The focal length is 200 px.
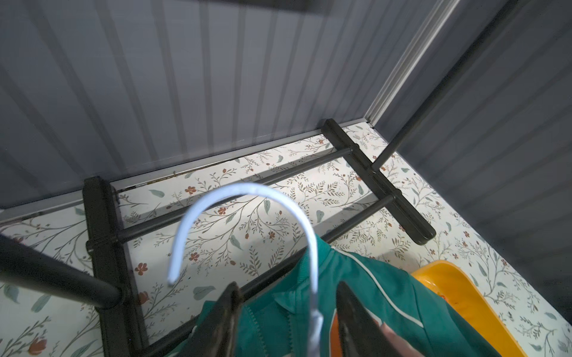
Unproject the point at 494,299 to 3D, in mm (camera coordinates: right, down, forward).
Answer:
(449, 244, 430)

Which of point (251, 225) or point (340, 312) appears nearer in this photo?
point (340, 312)

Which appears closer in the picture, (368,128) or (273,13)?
(273,13)

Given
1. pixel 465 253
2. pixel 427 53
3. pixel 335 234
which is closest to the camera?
pixel 335 234

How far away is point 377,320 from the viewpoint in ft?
0.718

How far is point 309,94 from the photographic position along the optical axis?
510 millimetres

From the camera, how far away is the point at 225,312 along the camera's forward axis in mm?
74

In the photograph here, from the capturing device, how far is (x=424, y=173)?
664mm

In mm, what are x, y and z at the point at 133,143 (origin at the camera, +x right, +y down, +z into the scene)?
(-275, -59, 362)

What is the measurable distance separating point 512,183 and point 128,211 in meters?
0.857

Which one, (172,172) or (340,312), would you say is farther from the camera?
(172,172)

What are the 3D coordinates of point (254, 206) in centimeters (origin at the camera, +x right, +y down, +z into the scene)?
(-6.6, 5.5, 41.6)

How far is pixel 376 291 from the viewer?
0.234 metres

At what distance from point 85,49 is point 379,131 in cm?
79.0

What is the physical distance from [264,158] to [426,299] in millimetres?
386

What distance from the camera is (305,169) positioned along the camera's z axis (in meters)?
0.474

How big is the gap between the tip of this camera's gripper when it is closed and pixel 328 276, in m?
0.165

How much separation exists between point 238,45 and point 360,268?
366 mm

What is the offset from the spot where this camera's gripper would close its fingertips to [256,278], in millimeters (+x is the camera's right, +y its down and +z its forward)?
(-45, 96, 216)

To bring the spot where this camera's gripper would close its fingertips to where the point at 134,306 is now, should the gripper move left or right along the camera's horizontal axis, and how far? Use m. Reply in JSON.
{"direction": "left", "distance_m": 0.200}

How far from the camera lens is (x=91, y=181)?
32.2cm

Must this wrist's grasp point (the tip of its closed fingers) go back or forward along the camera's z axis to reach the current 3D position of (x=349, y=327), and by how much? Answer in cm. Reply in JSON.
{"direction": "back", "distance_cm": 2.1}

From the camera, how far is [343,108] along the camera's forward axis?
2.116 ft

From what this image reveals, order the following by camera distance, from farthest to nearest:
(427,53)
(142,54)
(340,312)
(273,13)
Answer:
(427,53) > (273,13) > (142,54) > (340,312)

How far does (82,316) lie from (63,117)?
10.03 inches

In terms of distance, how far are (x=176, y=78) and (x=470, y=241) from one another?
0.738m

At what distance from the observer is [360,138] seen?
0.658 m
